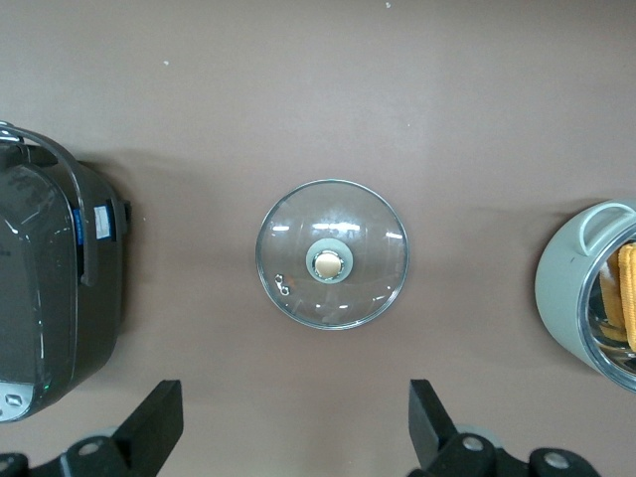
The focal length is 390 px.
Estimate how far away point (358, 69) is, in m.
0.559
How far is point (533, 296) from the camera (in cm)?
58.9
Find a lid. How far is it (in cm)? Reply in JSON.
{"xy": [332, 245], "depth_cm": 56.7}
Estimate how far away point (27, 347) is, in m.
0.461
